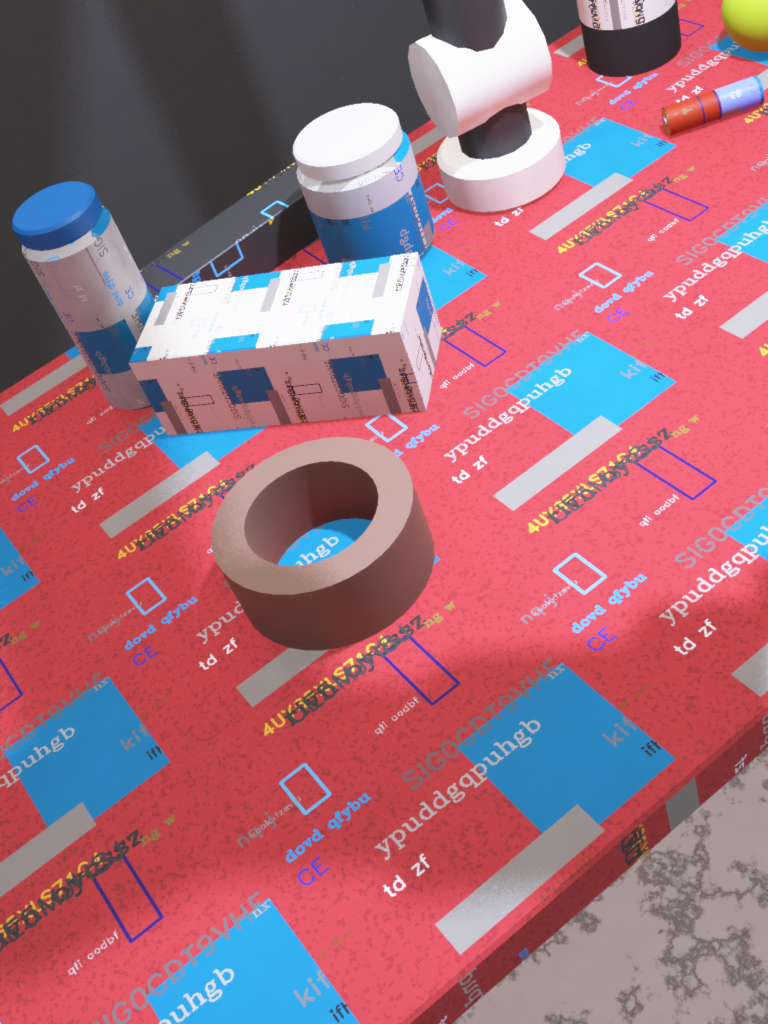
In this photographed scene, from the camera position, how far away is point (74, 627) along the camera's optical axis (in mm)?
723

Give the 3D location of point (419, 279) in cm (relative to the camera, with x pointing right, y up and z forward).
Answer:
(2.2, 14.6, 77.3)

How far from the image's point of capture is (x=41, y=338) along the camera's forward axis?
4.039ft

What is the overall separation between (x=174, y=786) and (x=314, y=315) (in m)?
0.30

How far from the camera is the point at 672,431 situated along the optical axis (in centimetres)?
69.9

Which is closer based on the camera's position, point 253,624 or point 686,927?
point 253,624

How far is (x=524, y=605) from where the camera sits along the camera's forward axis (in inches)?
25.30

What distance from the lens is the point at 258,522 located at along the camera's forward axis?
689mm

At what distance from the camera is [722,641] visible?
59.4 centimetres

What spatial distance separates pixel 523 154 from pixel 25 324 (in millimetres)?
569

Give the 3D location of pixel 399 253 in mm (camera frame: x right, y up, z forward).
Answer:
(11, 181, 864)

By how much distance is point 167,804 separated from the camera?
0.62 meters

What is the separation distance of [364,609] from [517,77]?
410mm

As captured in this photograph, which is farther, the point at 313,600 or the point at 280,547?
the point at 280,547

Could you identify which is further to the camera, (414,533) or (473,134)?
(473,134)

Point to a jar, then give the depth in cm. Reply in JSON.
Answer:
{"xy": [88, 282], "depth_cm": 77.1}

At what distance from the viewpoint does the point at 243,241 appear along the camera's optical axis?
897 millimetres

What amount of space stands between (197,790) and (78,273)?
1.104 feet
